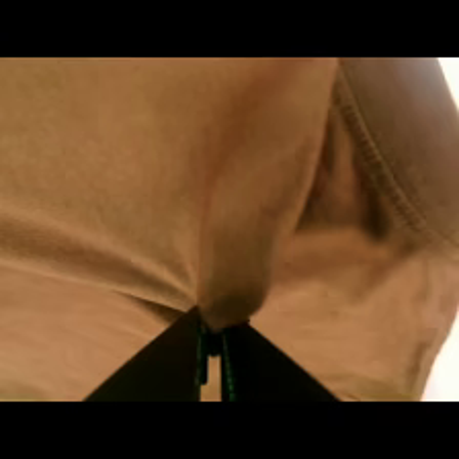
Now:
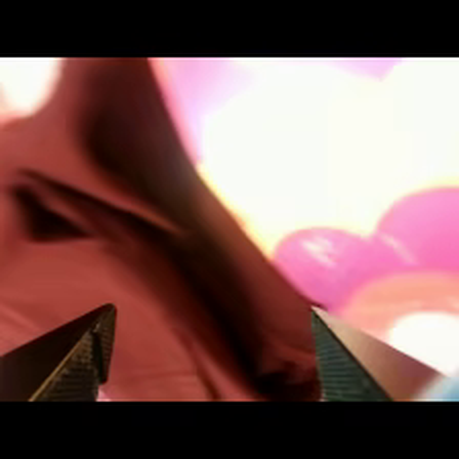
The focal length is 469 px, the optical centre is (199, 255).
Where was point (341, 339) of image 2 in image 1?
on the gripper
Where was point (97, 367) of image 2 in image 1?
on the gripper
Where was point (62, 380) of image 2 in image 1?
on the gripper
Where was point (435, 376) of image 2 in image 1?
on the gripper
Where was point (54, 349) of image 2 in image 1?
on the gripper
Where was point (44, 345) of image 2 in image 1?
on the gripper
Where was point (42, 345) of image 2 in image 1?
on the gripper
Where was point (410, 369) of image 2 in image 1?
on the gripper
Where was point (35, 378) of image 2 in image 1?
on the gripper
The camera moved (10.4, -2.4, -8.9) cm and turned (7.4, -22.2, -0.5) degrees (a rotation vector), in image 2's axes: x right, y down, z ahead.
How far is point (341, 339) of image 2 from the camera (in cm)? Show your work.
Match in image 1: it moves with the camera, so can't triangulate
Estimated depth ≈ 13.6 cm
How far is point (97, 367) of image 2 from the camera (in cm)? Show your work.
Match in image 1: it moves with the camera, so can't triangulate
Estimated depth ≈ 14.9 cm
